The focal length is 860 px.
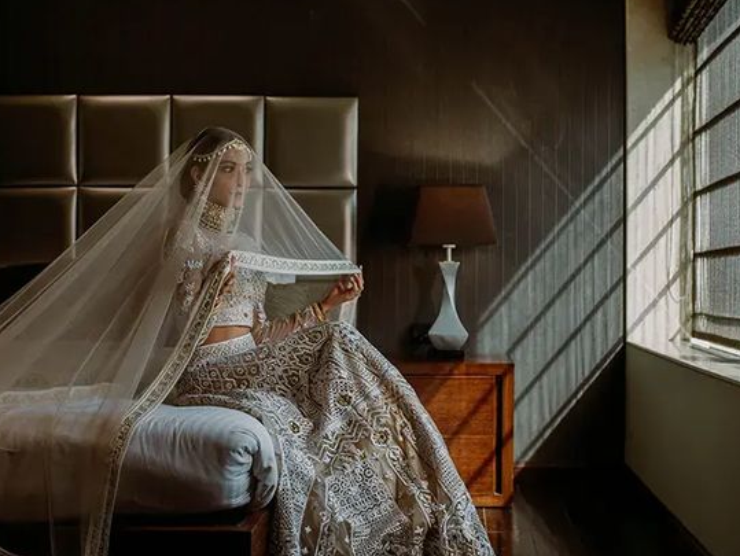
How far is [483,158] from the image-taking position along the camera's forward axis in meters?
4.16

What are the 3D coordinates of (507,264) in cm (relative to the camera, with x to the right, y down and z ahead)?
(66, -7, 413)

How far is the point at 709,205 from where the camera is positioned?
144 inches

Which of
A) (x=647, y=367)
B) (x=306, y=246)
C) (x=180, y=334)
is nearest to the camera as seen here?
(x=180, y=334)

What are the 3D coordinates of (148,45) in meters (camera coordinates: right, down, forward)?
(-1.06, -1.12, 4.20)

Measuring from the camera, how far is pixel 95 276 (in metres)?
2.47

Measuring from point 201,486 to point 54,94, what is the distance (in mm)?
2823

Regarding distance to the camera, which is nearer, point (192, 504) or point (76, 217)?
point (192, 504)

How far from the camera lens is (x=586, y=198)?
4122 mm

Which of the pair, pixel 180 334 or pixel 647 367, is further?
pixel 647 367

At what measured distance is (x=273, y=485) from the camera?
2122mm

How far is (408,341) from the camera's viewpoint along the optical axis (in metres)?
4.14

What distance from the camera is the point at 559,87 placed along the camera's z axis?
4139mm

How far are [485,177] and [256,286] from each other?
1605 millimetres

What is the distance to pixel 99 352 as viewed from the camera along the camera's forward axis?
2.32m

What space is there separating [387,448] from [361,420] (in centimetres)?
11

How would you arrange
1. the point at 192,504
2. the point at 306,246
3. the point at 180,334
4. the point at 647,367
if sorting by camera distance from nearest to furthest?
1. the point at 192,504
2. the point at 180,334
3. the point at 306,246
4. the point at 647,367

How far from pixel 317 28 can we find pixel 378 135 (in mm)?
592

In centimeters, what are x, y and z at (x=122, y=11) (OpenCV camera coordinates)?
(-119, -128, 421)

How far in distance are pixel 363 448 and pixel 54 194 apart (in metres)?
2.39

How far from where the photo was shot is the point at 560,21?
4130 millimetres

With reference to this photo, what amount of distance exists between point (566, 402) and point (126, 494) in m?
2.58

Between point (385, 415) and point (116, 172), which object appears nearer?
point (385, 415)
